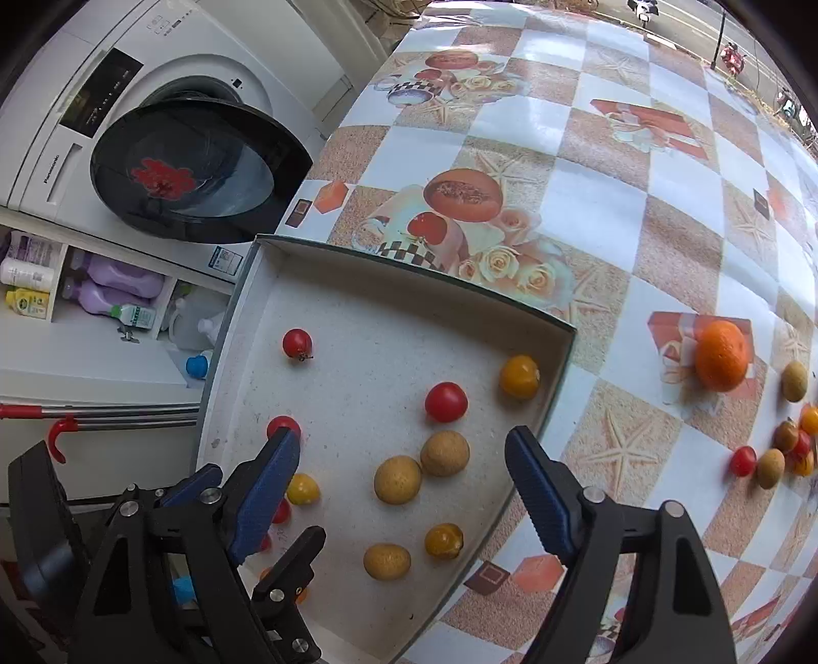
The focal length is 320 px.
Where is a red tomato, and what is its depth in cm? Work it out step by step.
Position in the image: (446, 401)
Edges: (424, 402), (468, 402)
Size in pixels = 468 - 424 = 44 px
Actual size ≈ 2.3 cm
Distance from the camera = focal length * actual size / size in pixels = 320 * 2.3 / 44 = 16.7 cm
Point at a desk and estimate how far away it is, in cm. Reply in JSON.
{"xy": [587, 152], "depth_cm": 15.4}
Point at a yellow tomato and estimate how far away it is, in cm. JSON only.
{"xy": [443, 540], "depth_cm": 14.7}
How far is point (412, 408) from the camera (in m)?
0.178
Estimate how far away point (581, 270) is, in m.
0.154
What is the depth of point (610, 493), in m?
0.135
